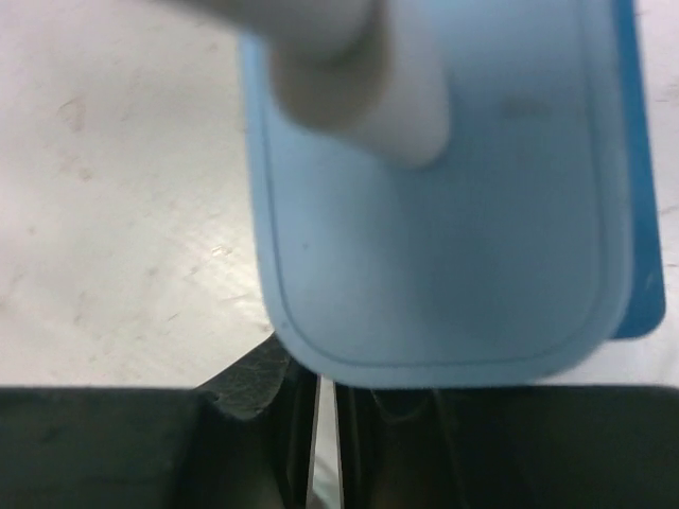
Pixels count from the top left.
Tell me the depth offset from the spot at (547, 208) to the spot at (50, 157). A rough figure will do.
Answer: ~13 cm.
Let me know the depth of the spot at (69, 338). A rough figure will do.
Answer: ~19 cm.
What's the z-distance of the spot at (9, 191) from the camera? A rough figure will do.
Answer: ~19 cm.
